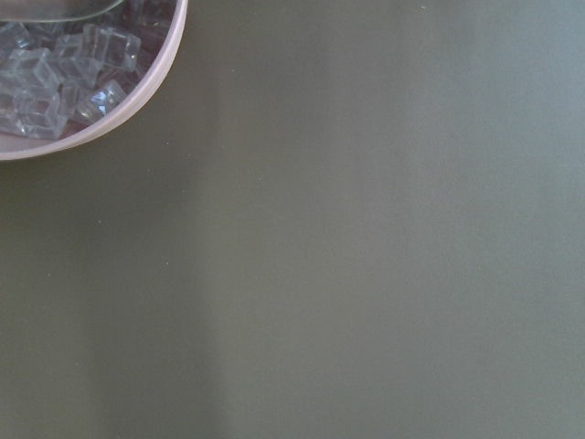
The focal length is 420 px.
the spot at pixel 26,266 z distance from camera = 0.31 m
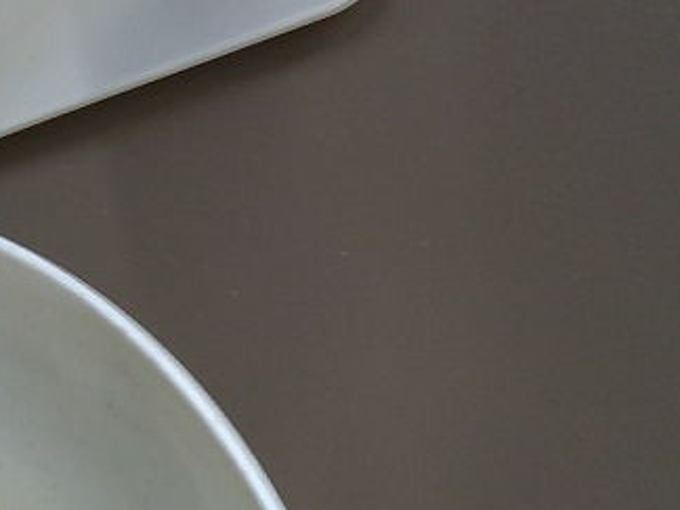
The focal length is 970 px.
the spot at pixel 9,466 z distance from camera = 0.18 m
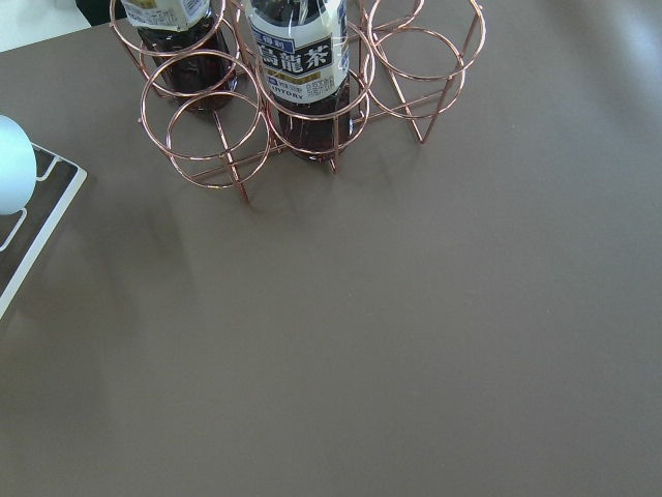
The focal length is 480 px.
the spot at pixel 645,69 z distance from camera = 0.48 m
